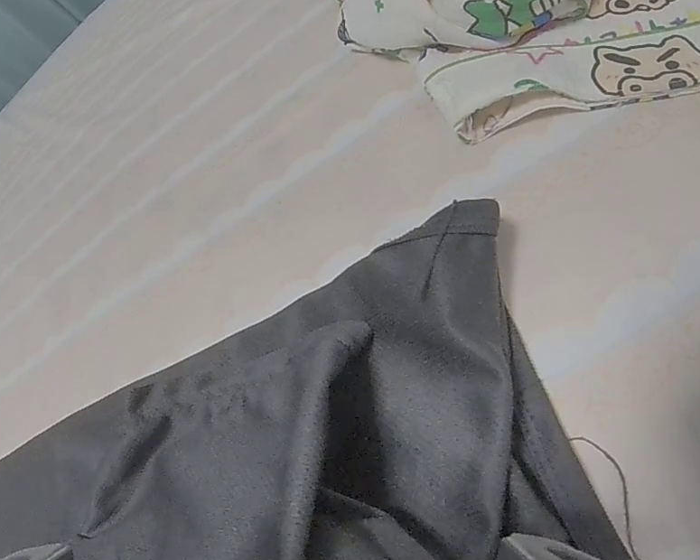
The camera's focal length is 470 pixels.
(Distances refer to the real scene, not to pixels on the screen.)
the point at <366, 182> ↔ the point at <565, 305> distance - 109 millimeters
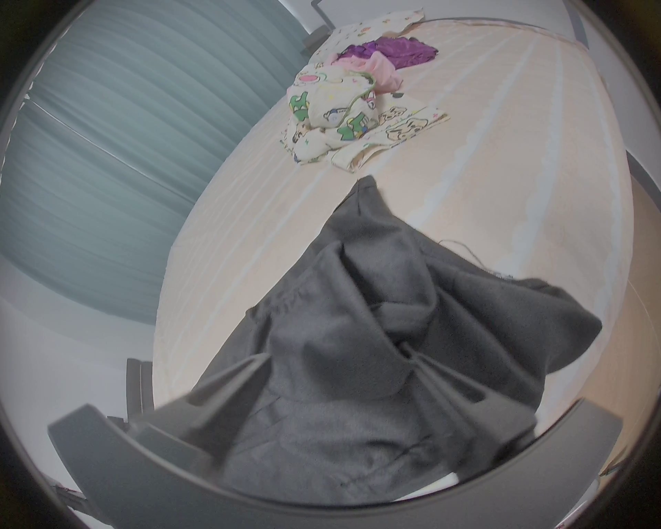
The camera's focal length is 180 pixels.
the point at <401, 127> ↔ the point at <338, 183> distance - 107 millimeters
